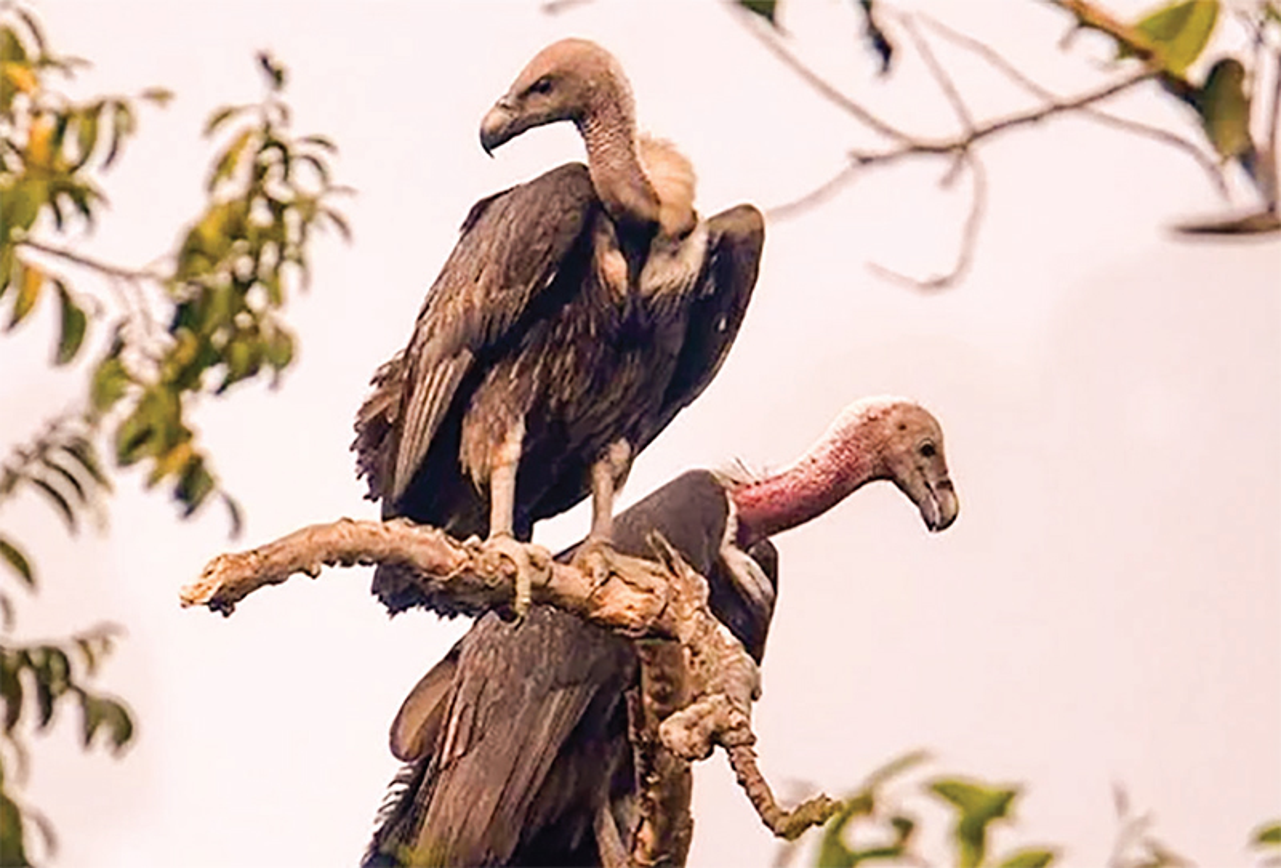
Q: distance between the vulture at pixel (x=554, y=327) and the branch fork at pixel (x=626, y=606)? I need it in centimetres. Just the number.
33.8
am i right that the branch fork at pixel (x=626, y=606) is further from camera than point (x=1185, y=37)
yes
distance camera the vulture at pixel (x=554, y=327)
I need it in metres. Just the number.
3.752
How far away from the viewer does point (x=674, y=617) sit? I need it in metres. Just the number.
3.639
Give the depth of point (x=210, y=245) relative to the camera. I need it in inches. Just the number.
168.1
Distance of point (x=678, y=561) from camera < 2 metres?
no
